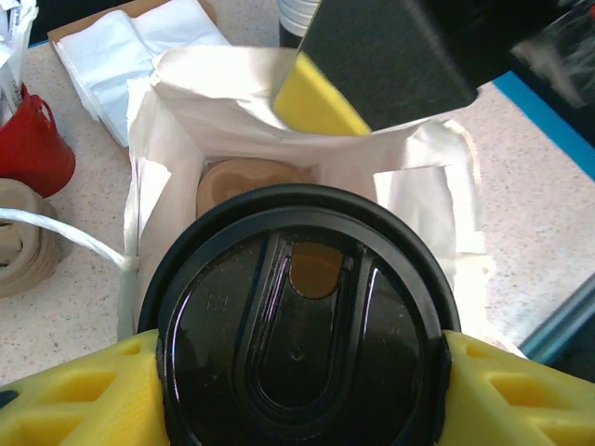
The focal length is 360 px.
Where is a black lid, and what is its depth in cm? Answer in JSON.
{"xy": [300, 321], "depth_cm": 8.8}
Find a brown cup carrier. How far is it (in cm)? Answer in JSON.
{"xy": [30, 253], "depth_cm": 32.5}
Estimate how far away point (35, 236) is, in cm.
33.0
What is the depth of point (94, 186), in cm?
44.4
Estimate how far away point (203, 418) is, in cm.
8.0
